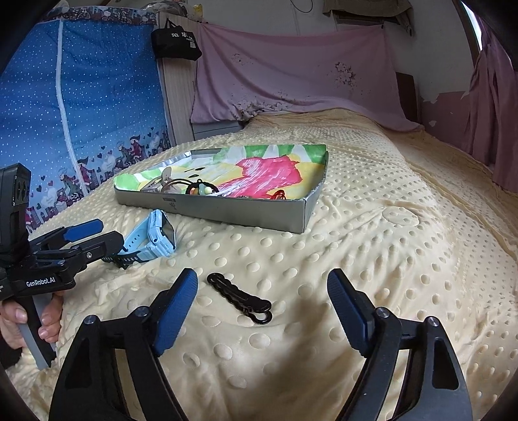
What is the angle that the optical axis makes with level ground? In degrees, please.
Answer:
29 deg.
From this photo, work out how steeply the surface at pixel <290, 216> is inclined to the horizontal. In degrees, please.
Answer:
90 deg.
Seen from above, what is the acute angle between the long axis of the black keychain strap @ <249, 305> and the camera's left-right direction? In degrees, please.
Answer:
38 deg.
